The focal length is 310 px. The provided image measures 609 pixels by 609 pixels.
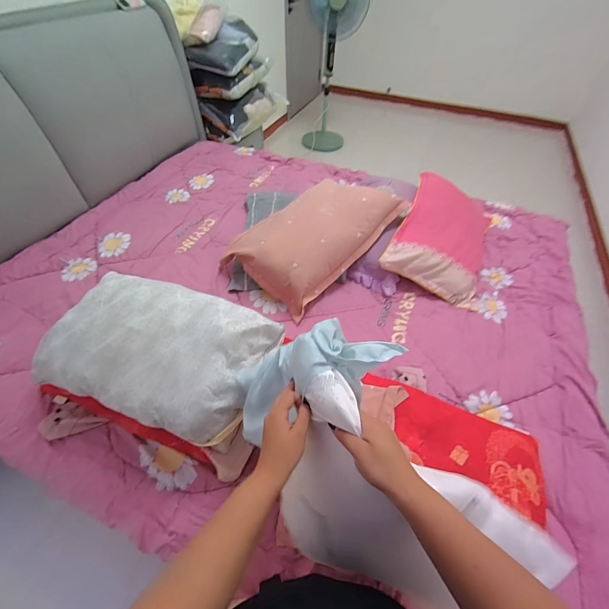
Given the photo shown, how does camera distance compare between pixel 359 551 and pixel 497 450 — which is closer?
pixel 359 551

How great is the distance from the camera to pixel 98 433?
83.7 cm

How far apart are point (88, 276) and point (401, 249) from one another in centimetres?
119.6

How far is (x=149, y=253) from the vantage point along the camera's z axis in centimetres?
129.1

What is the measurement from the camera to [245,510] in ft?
1.173

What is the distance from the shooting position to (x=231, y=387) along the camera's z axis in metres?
0.728

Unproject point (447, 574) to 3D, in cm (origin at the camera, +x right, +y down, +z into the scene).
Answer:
(14.1, 26.6, 30.3)

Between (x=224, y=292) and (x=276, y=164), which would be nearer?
(x=224, y=292)

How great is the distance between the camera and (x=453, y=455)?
0.764 metres

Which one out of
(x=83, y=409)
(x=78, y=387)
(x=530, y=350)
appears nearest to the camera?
(x=78, y=387)

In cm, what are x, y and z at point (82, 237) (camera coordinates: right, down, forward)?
(-94.9, -28.7, 131.6)

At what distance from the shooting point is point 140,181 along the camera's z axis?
1.603 meters

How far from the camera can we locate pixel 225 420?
2.338ft

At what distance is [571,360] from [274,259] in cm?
99.7

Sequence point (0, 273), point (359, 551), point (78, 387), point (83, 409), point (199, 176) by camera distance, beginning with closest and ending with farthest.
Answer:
point (359, 551)
point (78, 387)
point (83, 409)
point (0, 273)
point (199, 176)

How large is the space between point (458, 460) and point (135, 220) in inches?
60.40

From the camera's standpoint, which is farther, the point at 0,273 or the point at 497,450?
the point at 0,273

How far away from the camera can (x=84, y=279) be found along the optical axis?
1170mm

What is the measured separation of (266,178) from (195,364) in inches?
50.16

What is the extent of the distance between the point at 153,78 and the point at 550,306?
2.084 m

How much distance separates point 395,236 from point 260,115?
147.1 cm

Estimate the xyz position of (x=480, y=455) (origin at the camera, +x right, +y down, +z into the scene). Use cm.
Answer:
(43.7, 37.5, 76.2)

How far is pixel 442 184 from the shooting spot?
137.8cm
